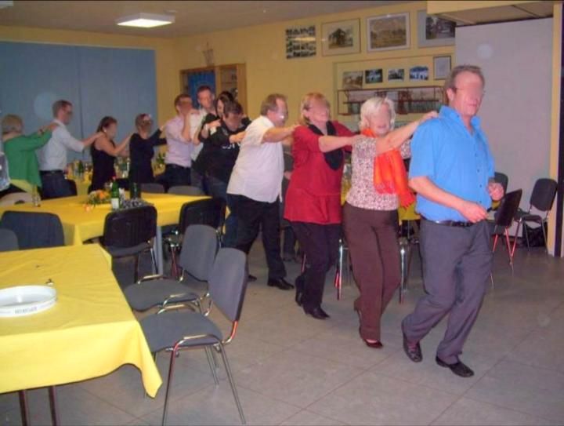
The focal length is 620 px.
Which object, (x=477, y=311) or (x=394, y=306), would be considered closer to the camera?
(x=477, y=311)

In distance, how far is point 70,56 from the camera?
9.66 m

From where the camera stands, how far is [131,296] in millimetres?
3480

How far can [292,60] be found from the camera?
920cm

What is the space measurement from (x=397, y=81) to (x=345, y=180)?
302 centimetres

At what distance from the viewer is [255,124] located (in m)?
4.69

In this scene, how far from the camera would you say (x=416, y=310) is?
3.38 m

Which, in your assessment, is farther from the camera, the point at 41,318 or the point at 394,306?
the point at 394,306

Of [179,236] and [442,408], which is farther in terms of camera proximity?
[179,236]

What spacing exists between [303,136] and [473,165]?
117 centimetres

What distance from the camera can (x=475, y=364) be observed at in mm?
3480

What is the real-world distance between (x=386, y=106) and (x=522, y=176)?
343cm

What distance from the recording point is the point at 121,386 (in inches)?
131

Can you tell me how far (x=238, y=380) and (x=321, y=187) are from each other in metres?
1.34

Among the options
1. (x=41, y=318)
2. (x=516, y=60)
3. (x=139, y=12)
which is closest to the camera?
(x=41, y=318)

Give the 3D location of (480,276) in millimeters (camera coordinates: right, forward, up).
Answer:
(994, 3121, -318)

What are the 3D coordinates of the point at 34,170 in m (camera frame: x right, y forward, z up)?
(-2.60, 6.55, 0.44)

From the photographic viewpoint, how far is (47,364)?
7.13 feet

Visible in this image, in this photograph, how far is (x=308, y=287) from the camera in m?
4.26

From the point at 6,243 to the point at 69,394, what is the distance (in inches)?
44.8

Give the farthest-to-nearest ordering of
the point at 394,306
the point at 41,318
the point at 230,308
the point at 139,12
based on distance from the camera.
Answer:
the point at 139,12
the point at 394,306
the point at 230,308
the point at 41,318

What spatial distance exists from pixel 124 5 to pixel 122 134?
328 cm

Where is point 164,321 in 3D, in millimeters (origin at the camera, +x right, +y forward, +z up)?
(-567, 2996, -520)
